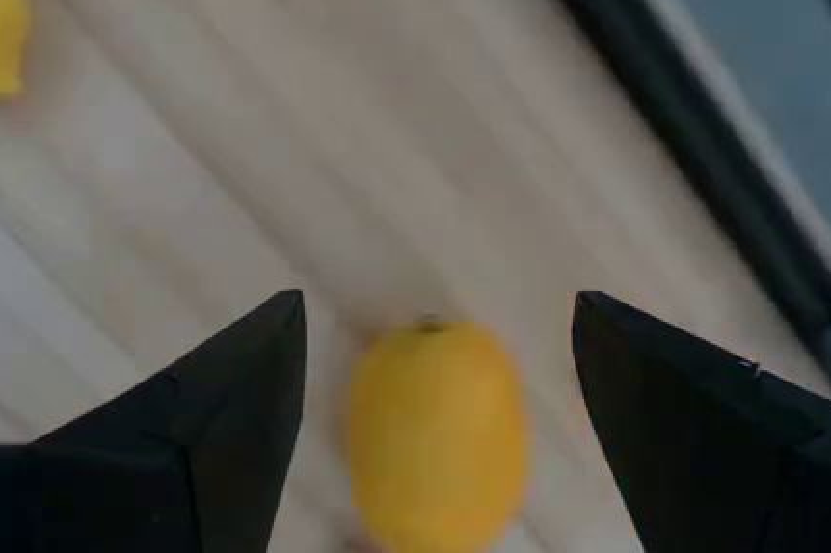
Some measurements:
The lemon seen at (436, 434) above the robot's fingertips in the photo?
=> no
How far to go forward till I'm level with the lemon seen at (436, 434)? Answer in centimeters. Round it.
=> 4 centimeters
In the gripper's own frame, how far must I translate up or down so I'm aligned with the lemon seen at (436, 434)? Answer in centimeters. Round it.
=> down 6 centimeters
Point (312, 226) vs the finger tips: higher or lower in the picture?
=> higher
